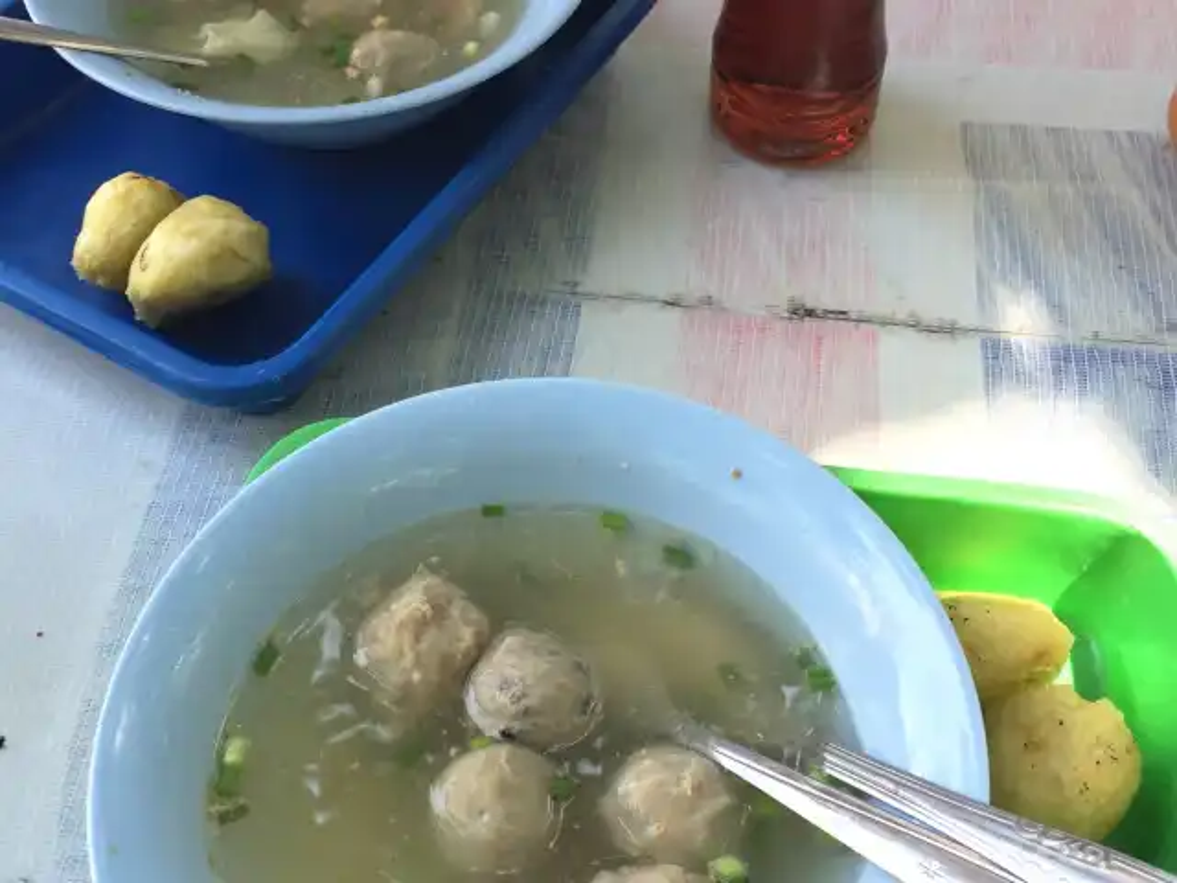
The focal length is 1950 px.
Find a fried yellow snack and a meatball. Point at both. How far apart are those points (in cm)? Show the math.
Fried yellow snack: at (1062, 760), depth ≈ 42.5 cm
Meatball: at (420, 644), depth ≈ 43.7 cm
Gap in the image plane ≈ 14.3 cm
Depth gap = 43.7 − 42.5 = 1.2 cm
Total distance = √(gap in the image plane² + depth gap²) = √(14.3² + 1.2²) = 14.4 cm
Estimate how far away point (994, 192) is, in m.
0.609
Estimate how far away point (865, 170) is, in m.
0.617
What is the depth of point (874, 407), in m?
0.551
